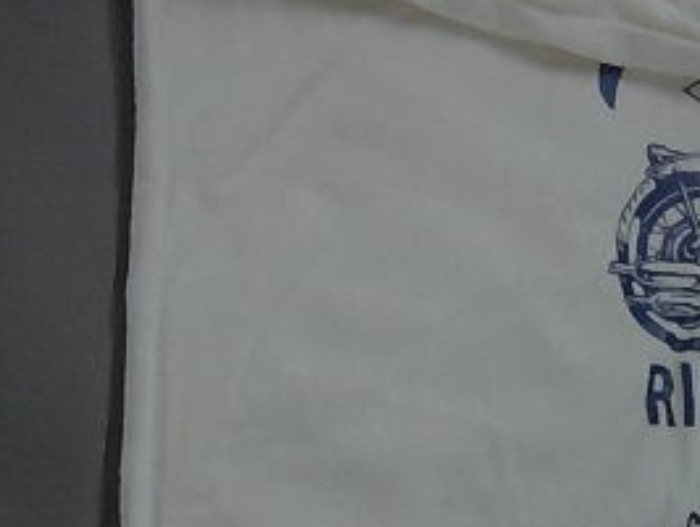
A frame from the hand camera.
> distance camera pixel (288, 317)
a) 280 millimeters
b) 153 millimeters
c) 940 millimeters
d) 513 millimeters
a
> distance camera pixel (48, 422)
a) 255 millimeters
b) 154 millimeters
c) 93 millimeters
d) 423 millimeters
a
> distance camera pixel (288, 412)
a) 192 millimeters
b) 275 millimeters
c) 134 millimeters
b
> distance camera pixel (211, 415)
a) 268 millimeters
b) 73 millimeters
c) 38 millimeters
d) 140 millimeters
a
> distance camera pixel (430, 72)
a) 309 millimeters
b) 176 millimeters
a
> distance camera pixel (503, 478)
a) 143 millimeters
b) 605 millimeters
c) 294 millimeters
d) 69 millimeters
c
